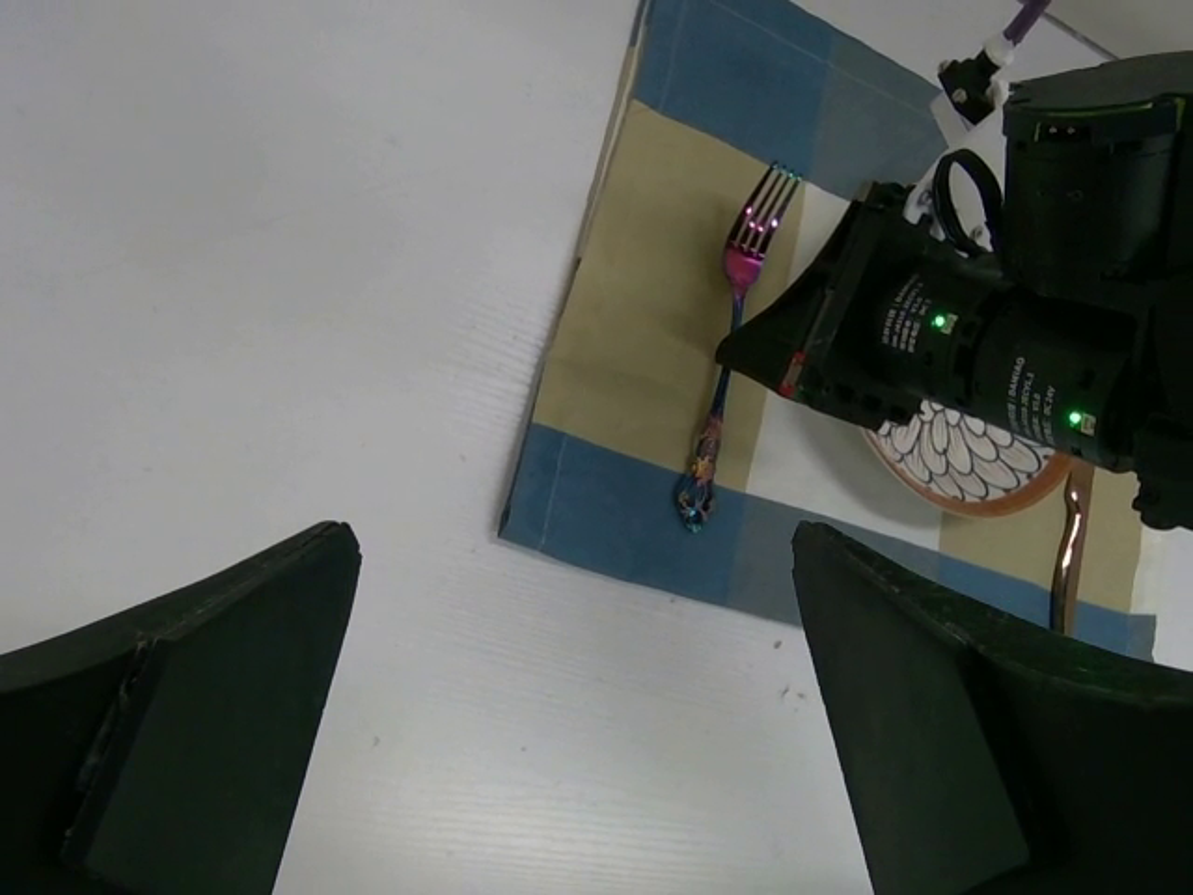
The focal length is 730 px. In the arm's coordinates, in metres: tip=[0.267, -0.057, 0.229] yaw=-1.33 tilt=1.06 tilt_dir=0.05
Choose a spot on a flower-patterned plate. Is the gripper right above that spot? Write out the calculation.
Flower-patterned plate: pixel (962, 465)
Going straight down, the gripper lands at: (441, 549)
Offset right in the image ~ 0.315 m
Offset up in the image ~ 0.051 m
Image right, in the arm's axes = (cos(yaw), sin(yaw)) = (cos(-1.33), sin(-1.33)) = (0.238, -0.971)
Image up, in the arm's axes = (-sin(yaw), cos(yaw)) = (0.971, 0.238)
Move = offset right * image right + offset up * image up = 0.315 * (0.238, -0.971) + 0.051 * (0.971, 0.238) = (0.124, -0.294) m
Target = tip + move = (0.267, -0.057) + (0.124, -0.294) = (0.391, -0.351) m
Length of the move = sqrt(0.124**2 + (-0.294)**2) = 0.319 m
Lined up (within 0.02 m)? 0.319 >= 0.02, so no
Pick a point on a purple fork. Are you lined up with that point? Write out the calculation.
Purple fork: pixel (752, 234)
Going straight down, the gripper lands at: (441, 549)
Offset right in the image ~ 0.163 m
Offset up in the image ~ 0.175 m
Image right, in the arm's axes = (cos(yaw), sin(yaw)) = (cos(-1.33), sin(-1.33)) = (0.238, -0.971)
Image up, in the arm's axes = (-sin(yaw), cos(yaw)) = (0.971, 0.238)
Move = offset right * image right + offset up * image up = 0.163 * (0.238, -0.971) + 0.175 * (0.971, 0.238) = (0.209, -0.117) m
Target = tip + move = (0.267, -0.057) + (0.209, -0.117) = (0.476, -0.174) m
Length of the move = sqrt(0.209**2 + (-0.117)**2) = 0.240 m
Lined up (within 0.02 m)? 0.240 >= 0.02, so no
